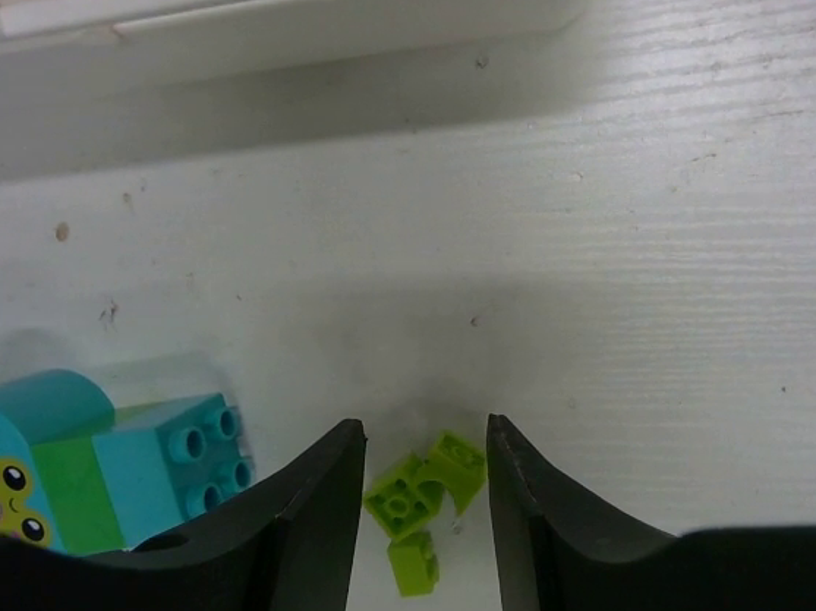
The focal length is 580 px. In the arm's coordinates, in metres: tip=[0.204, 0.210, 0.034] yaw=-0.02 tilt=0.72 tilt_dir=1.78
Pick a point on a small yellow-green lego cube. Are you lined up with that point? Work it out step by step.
Small yellow-green lego cube: at (415, 563)
Spot straight below the gripper: (435, 416)
Gap right in the picture ~ -0.005 m
Gap up in the picture ~ -0.043 m
Picture right, in the arm's axes = (cos(yaw), sin(yaw)) = (cos(-0.02), sin(-0.02)) = (1.000, -0.020)
Picture up, in the arm's axes = (-sin(yaw), cos(yaw)) = (0.020, 1.000)
Move = gap right * picture right + gap up * picture up = -0.005 * (1.000, -0.020) + (-0.043) * (0.020, 1.000) = (-0.006, -0.043) m
New position = tip + move = (0.204, 0.210) + (-0.006, -0.043) = (0.198, 0.167) m
Distance to move = sqrt((-0.006)**2 + (-0.043)**2) = 0.043 m
Lined up (within 0.02 m)? 0.043 >= 0.02, so no
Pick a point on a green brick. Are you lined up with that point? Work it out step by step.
Green brick: at (66, 463)
Spot straight below the gripper: (435, 416)
Gap right in the picture ~ -0.091 m
Gap up in the picture ~ -0.008 m
Picture right, in the arm's axes = (cos(yaw), sin(yaw)) = (cos(-0.02), sin(-0.02)) = (1.000, -0.020)
Picture up, in the arm's axes = (-sin(yaw), cos(yaw)) = (0.020, 1.000)
Move = gap right * picture right + gap up * picture up = -0.091 * (1.000, -0.020) + (-0.008) * (0.020, 1.000) = (-0.091, -0.006) m
New position = tip + move = (0.204, 0.210) + (-0.091, -0.006) = (0.113, 0.204) m
Distance to move = sqrt((-0.091)**2 + (-0.006)**2) = 0.091 m
Lined up (within 0.02 m)? 0.091 >= 0.02, so no
